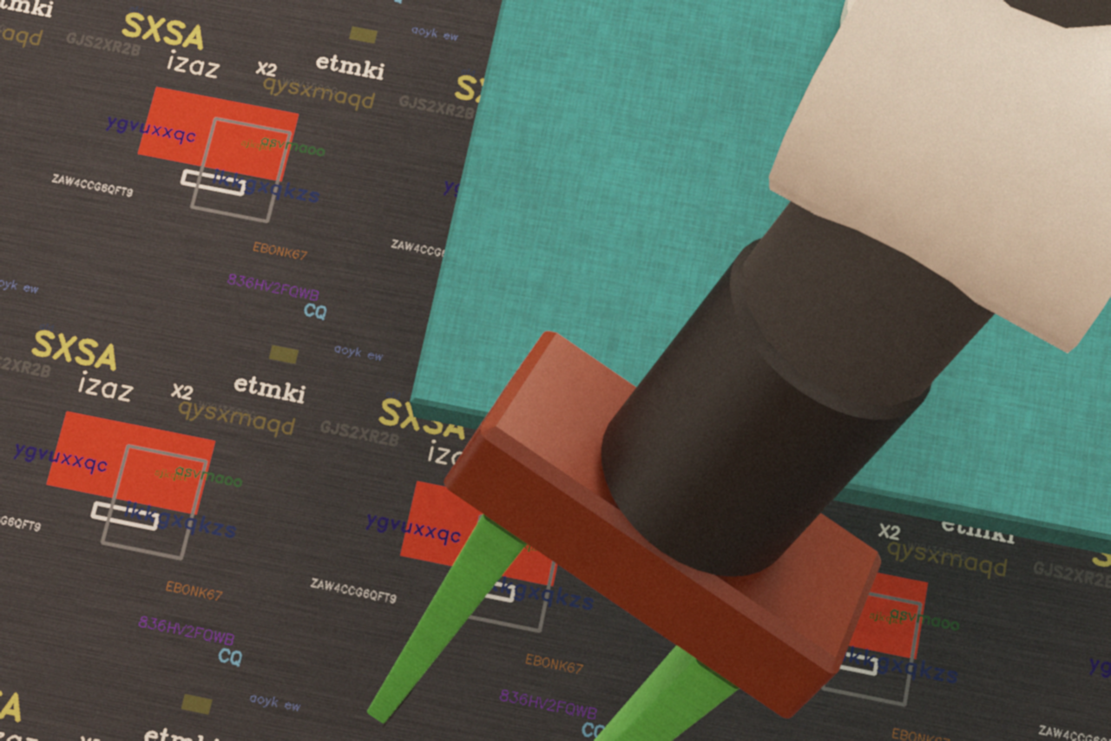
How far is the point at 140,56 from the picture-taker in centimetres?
196.1

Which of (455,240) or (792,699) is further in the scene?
(455,240)

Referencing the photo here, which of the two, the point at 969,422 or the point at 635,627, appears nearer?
the point at 969,422

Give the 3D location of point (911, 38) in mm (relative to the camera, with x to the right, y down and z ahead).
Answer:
(78, -73, 474)

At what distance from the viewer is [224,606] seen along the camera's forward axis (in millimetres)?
1820

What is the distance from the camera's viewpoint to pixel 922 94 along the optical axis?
0.474m

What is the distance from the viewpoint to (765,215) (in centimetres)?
97.7

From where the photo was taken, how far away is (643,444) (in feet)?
1.883

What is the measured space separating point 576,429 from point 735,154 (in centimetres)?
40.8

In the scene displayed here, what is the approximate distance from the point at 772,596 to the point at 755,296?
9.9cm

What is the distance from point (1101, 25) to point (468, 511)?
139.0cm

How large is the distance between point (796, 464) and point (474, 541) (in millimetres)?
115

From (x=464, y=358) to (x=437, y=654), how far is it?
30.5cm

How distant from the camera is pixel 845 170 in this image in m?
0.487

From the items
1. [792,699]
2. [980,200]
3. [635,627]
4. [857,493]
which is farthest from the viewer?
[635,627]

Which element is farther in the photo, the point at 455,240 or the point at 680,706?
the point at 455,240

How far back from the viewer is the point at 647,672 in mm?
1806

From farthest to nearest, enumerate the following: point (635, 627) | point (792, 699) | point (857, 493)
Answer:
point (635, 627)
point (857, 493)
point (792, 699)

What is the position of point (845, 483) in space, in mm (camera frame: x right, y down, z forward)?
(76, 30, 570)

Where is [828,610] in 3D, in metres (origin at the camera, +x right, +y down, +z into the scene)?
(0.076, 0.067, 0.601)

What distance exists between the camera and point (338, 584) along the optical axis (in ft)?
5.990

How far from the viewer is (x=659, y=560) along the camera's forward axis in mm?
589

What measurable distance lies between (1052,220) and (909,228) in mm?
34
